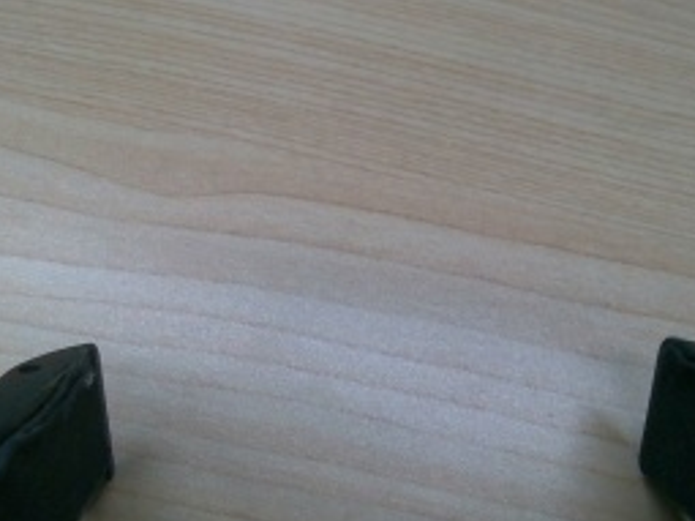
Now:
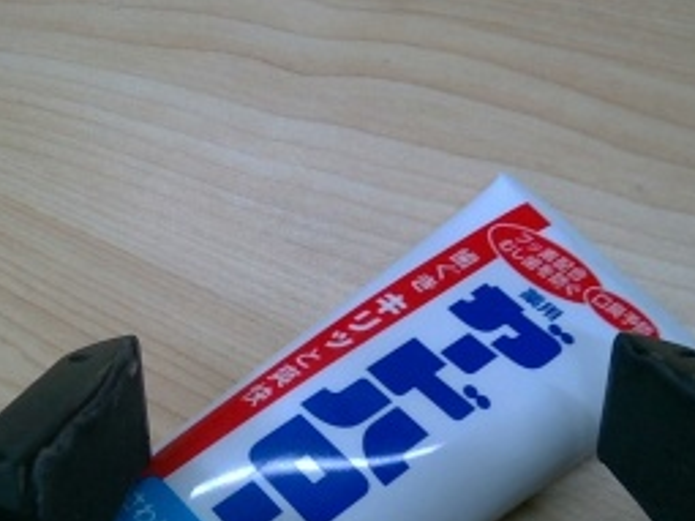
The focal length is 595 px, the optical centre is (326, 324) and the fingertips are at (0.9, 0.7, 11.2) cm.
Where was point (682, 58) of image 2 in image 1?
[60, 85]
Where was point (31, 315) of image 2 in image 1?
out of view
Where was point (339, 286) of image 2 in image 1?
out of view
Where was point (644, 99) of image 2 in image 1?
[4, 130]
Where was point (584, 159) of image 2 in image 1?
out of view
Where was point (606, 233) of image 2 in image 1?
out of view
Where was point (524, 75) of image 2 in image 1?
out of view
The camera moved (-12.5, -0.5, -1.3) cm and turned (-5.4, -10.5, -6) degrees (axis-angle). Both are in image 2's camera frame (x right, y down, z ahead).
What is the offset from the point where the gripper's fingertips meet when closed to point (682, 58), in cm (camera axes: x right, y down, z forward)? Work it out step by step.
Same point in image 1: (60, 85)
Lens distortion: small
With the camera's turn undone = (60, 85) rotated by (5.4, 10.5, 6) degrees = (202, 13)
Disparity in x = 202 - 682 = -480 px
Pixels from centre = 202 - 326 = -124 px
Depth = (focal length * move right - pixels from centre * move ahead) / disparity = (595 * (-12.5) - (-124) * (-1.3)) / (-480) = (-7437.5 - 161.2) / (-480) = -7598.7 / (-480) = 15.8 cm
Right of the camera ≈ 9.6 cm
Down from the camera ≈ -7.1 cm
From the fingertips = (right, down, depth) - fingertips = (9.6, -7.1, 15.8) - (0.9, 0.7, 11.2) = (8.7, -7.8, 4.6) cm
Between the fingers? no
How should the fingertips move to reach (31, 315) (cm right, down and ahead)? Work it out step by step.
Same point in image 1: out of view, so can't triangulate
Depth ≈ 15.0 cm
Right of the camera = (x - centre x) * depth / focal length = (31 - 326) * 15.0 / 595 = -7.4 cm
Down from the camera = (y - centre y) * depth / focal length = (315 - 324) * 15.0 / 595 = -0.2 cm
From the fingertips = (right, down, depth) - fingertips = (-7.4, -0.2, 15.0) - (0.9, 0.7, 11.2) = (-8.3, -0.9, 3.8) cm
Between the fingers? no
